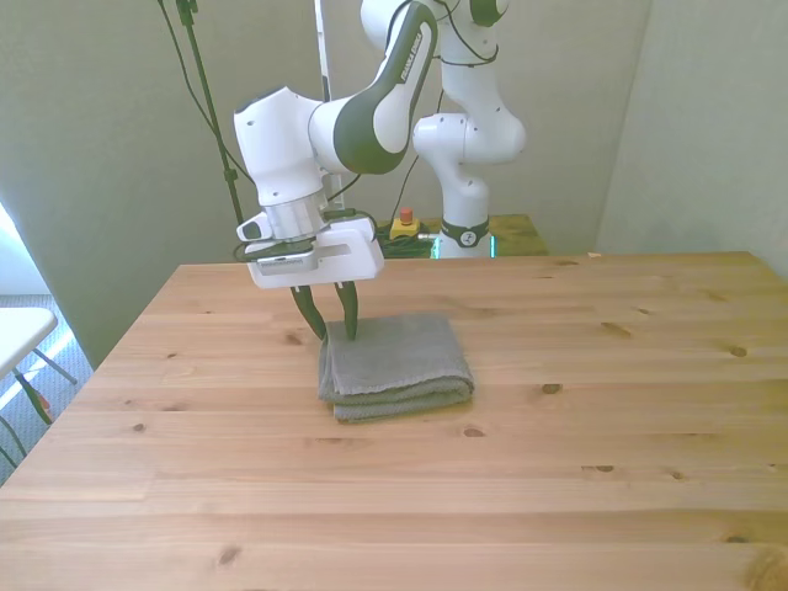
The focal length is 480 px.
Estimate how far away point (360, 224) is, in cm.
63.0
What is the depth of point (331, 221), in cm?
64.1
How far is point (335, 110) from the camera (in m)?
0.60
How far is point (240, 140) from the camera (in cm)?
58.8
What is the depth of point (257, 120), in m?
0.57
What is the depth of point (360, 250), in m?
0.63
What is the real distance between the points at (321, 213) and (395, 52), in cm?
22.1
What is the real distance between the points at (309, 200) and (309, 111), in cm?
11.9
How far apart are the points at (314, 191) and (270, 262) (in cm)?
12.6
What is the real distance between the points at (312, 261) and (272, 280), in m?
0.08
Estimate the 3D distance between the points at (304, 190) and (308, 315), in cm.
19.8
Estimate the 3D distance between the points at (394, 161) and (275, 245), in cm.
19.9
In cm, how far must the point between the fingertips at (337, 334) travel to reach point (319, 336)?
2.8
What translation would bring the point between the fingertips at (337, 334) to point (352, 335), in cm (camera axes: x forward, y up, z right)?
-2.3, 0.0, 2.4
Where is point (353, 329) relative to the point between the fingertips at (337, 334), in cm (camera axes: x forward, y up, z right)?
-2.1, 0.9, 2.6
